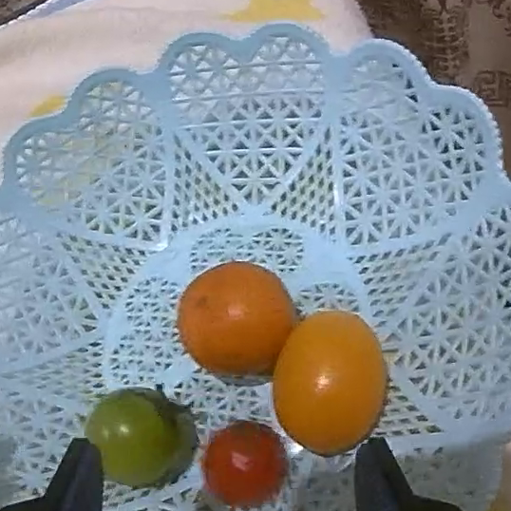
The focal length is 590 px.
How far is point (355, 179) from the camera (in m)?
0.213
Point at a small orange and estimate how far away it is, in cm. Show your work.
Pixel: (332, 375)
Edge pixels: (330, 312), (330, 454)
Apparent size = 454 - 312 = 142 px
Real size ≈ 4.3 cm
Depth = focal length * real size / apparent size = 590 * 4.3 / 142 = 17.9 cm
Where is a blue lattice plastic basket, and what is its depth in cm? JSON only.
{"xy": [349, 174], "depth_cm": 21.4}
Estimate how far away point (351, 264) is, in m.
0.213
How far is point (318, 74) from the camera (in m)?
0.206
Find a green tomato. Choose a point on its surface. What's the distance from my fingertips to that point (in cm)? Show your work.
Where the fingertips would meet: at (228, 468), depth ≈ 12.9 cm
Green tomato: at (137, 431), depth ≈ 17.9 cm
Forward = object depth - fingertip depth = 17.9 - 12.9 = 5.0 cm
Right of the fingertips ≈ -2.8 cm
Down from the fingertips ≈ 0.2 cm
Distance = sqrt(forward^2 + right^2 + down^2) = sqrt(5.0^2 + (-2.8)^2 + 0.2^2) = 5.7 cm
